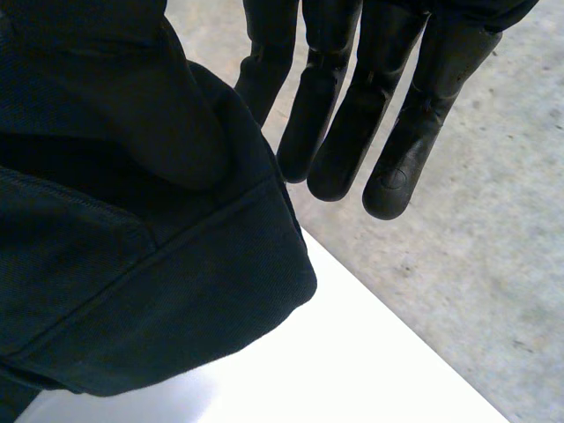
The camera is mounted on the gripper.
Verify: point (211,40) has smaller depth from the camera than the point at (493,247). no
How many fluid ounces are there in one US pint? 16 US fluid ounces
From this vantage point, how far off is point (545,266) (centimeters)? 53.0 centimeters
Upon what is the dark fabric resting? A white surface
Does point (524,152) lie farther from the camera than point (424,322)? no
How far does point (399,285) lie from the point of view of this shot (centimeters)? 62.1 centimeters
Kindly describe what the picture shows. The picture shows a black robotic hand next to a piece of dark, seamed fabric on a smooth white surface, with a speckled greyish-beige surface beyond it.
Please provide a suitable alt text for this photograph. Black robotic fingers reach into view beside dark fabric on a white surface.
